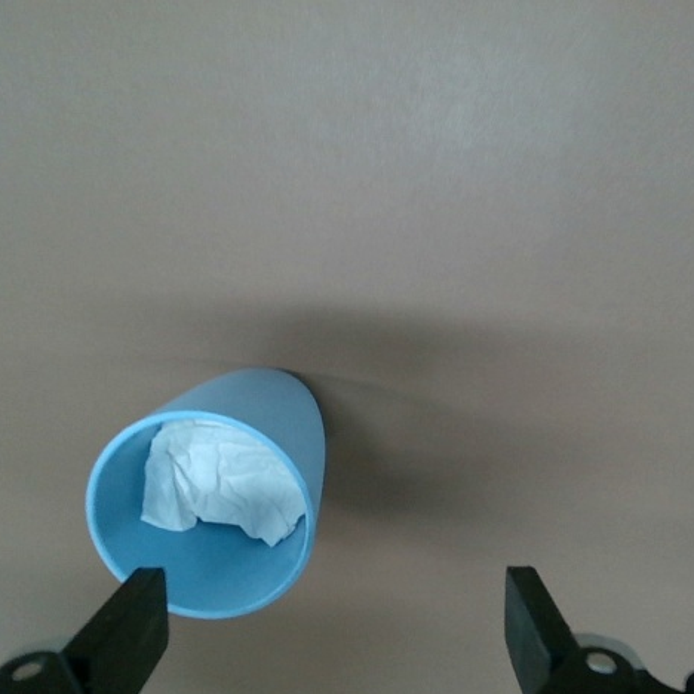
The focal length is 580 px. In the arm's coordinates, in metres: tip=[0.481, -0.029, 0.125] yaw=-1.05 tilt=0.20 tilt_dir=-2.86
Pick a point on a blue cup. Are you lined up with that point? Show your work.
Blue cup: pixel (223, 574)
Spot straight below the gripper: (365, 413)
Offset right in the picture ~ -0.052 m
Offset up in the picture ~ -0.037 m
Picture right, in the arm's axes = (cos(yaw), sin(yaw)) = (cos(-1.05), sin(-1.05)) = (0.498, -0.867)
Picture up, in the arm's axes = (-sin(yaw), cos(yaw)) = (0.867, 0.498)
Move = offset right * picture right + offset up * picture up = -0.052 * (0.498, -0.867) + (-0.037) * (0.867, 0.498) = (-0.058, 0.027) m
Target = tip + move = (0.481, -0.029) + (-0.058, 0.027) = (0.423, -0.002) m
Length of the move = sqrt((-0.058)**2 + 0.027**2) = 0.064 m
Lined up (within 0.02 m)? 0.064 >= 0.02, so no
